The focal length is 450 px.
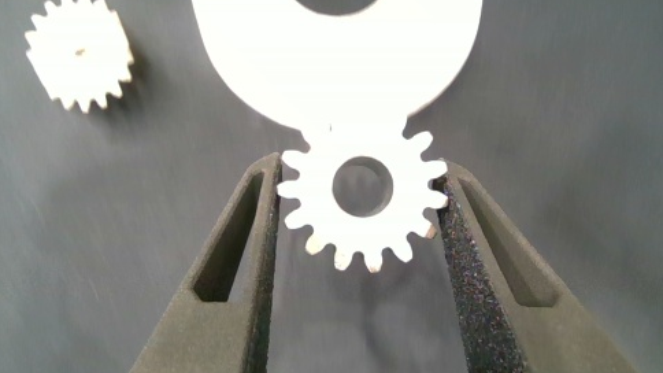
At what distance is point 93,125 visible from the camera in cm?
21.3

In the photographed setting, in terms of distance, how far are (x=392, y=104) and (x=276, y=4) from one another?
76mm

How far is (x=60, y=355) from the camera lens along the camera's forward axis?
0.647 feet

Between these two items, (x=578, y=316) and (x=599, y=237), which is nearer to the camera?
(x=578, y=316)

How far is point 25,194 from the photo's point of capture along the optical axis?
0.680 ft

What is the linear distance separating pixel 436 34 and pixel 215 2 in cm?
10.9

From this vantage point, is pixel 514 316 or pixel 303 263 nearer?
pixel 514 316

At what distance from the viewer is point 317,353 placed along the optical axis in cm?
20.0

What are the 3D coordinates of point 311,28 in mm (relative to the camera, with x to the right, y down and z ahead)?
(-10, -77, 216)

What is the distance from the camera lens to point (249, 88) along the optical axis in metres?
0.21

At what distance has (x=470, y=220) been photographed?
9.5 centimetres

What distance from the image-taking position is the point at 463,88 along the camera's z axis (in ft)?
0.72

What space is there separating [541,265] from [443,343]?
0.13 meters

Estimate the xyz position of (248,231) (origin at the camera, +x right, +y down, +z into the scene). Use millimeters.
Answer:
(-19, 10, 100)

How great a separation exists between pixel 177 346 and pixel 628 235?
0.22 metres

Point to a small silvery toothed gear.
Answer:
[360,194]

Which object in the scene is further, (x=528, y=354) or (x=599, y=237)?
(x=599, y=237)

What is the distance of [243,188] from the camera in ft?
0.33
